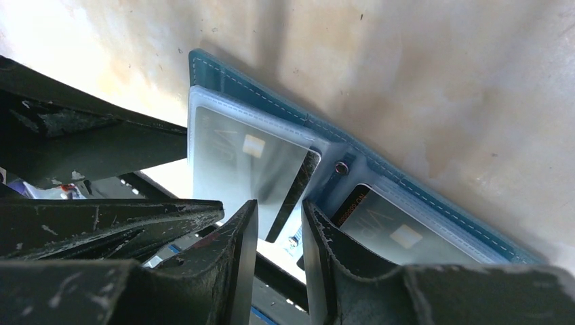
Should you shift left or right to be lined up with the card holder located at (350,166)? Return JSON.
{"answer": "right"}
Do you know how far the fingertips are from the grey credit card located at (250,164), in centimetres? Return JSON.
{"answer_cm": 3.0}
